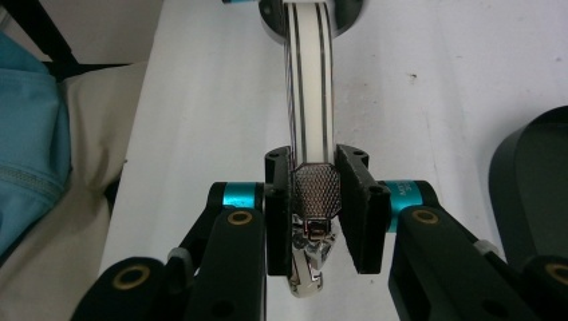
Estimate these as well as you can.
Please tell me the depth of the spot at pixel <70, 24> as seen from the camera.
Seen from the camera, the spot at pixel <70, 24> lies at a depth of 102.7 cm.

Please tell me the depth of the strap at <308, 86> as seen from the camera.
Seen from the camera, the strap at <308, 86> lies at a depth of 9.2 cm.

Please tell me the depth of the spot at pixel <521, 167> as seen from the camera.
Seen from the camera, the spot at pixel <521, 167> lies at a depth of 24.6 cm.

Please tell me the depth of the spot at pixel <454, 16> as seen from the camera.
Seen from the camera, the spot at pixel <454, 16> lies at a depth of 31.4 cm.

